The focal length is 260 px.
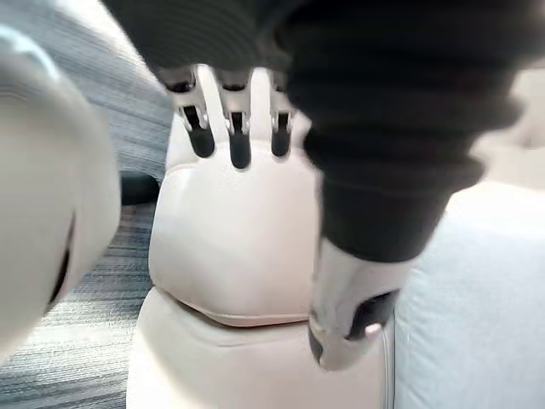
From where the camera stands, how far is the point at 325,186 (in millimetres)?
74

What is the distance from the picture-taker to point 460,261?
1.146ft

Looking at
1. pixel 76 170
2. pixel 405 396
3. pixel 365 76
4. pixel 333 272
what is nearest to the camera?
pixel 365 76

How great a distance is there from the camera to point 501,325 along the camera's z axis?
1.090ft

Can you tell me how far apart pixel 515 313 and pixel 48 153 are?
521 millimetres

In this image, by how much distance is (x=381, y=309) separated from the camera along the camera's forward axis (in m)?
0.118

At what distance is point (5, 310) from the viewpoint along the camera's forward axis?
0.157 m

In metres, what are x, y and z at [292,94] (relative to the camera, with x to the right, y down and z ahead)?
(0.003, -0.029, 0.064)

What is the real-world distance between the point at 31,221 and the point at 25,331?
3.97 inches

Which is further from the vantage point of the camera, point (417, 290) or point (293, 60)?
point (417, 290)

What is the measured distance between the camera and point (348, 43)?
50 mm

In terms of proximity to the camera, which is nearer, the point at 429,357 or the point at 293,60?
the point at 293,60

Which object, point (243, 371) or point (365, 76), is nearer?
point (365, 76)

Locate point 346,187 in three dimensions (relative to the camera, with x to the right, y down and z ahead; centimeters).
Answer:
(1.8, -0.6, 6.9)

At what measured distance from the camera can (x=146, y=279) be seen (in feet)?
1.843

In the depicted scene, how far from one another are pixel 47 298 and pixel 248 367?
192 mm

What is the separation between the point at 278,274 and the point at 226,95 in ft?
0.692

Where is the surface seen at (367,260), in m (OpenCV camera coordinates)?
(0.028, 0.015, 0.081)

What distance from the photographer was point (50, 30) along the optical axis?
19.29 inches

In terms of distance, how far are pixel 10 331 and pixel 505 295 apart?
1.677 feet

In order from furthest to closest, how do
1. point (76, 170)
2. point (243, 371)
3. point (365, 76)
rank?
point (243, 371) → point (76, 170) → point (365, 76)

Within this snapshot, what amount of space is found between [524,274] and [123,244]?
0.691 meters

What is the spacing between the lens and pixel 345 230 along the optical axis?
7.8 centimetres
